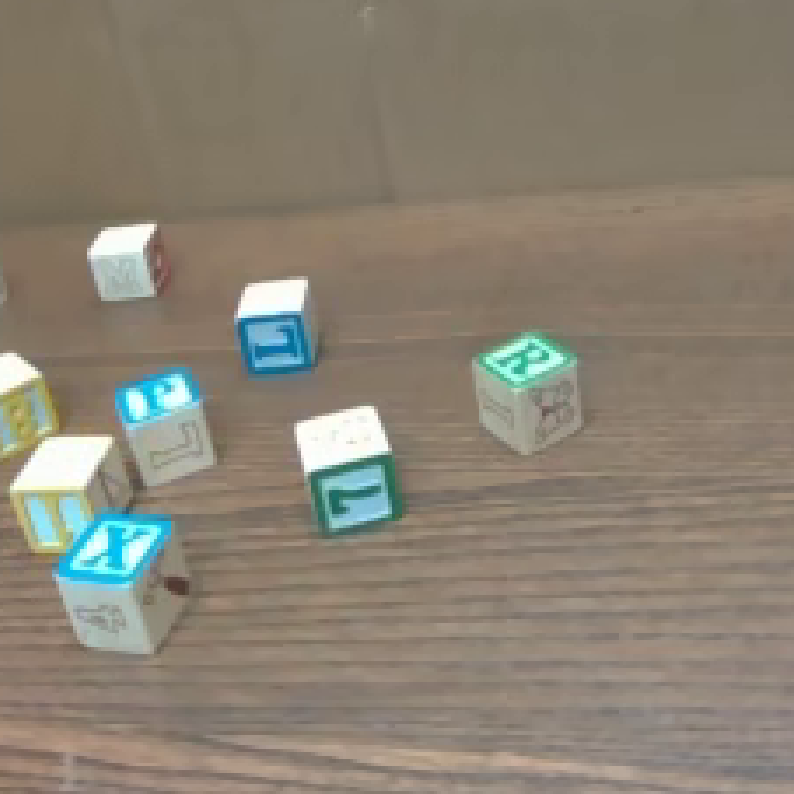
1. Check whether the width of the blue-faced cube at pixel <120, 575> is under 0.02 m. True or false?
false
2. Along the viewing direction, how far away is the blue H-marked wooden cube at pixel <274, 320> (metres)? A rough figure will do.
0.49 m, roughly.
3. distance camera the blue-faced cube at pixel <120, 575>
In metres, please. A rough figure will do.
Roughly 0.35 m.
